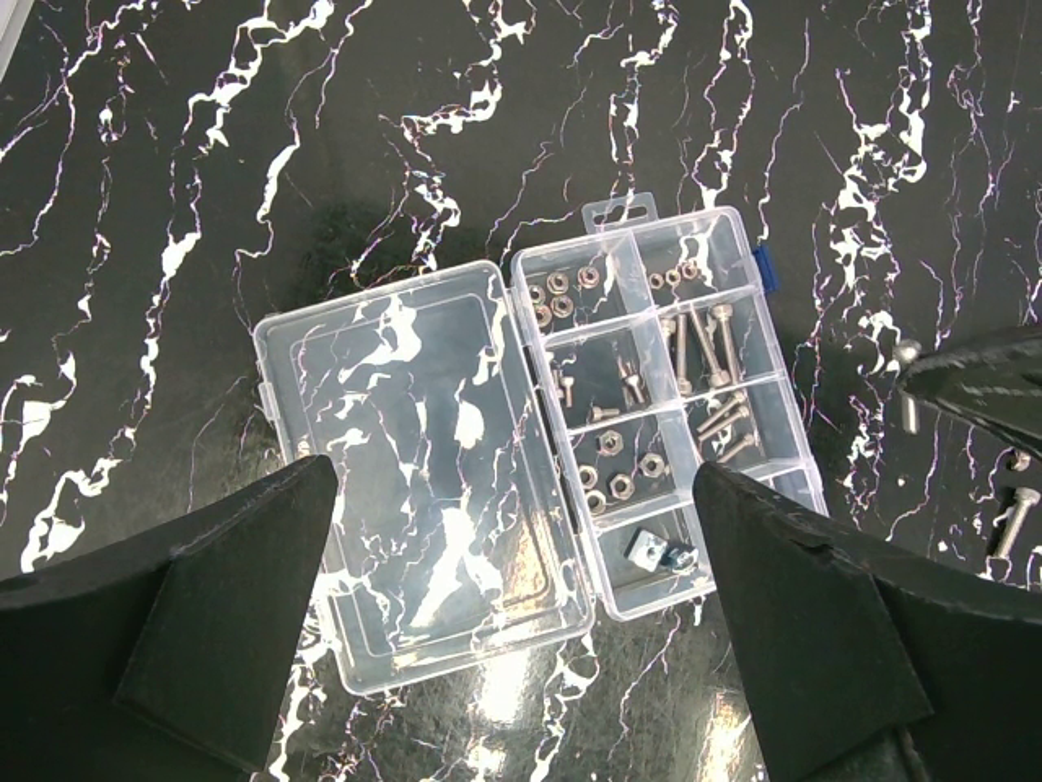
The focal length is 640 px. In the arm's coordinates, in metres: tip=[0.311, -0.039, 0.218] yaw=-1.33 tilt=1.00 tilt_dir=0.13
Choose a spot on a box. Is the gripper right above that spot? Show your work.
Box: at (450, 399)
Spot straight below the gripper: (455, 477)
Offset right in the picture ≈ -0.005 m
Offset up in the picture ≈ 0.043 m
Picture right, in the arm's axes = (cos(yaw), sin(yaw)) = (cos(-1.33), sin(-1.33)) = (0.238, -0.971)
Picture up, in the arm's axes = (-sin(yaw), cos(yaw)) = (0.971, 0.238)
Move = offset right × picture right + offset up × picture up = -0.005 × (0.238, -0.971) + 0.043 × (0.971, 0.238) = (0.041, 0.015) m
Target = tip + move = (0.311, -0.039) + (0.041, 0.015) = (0.352, -0.024) m
Length of the move = √(0.041² + 0.015²) = 0.044 m
Lined up (within 0.02 m)? 0.044 ≥ 0.02, so no
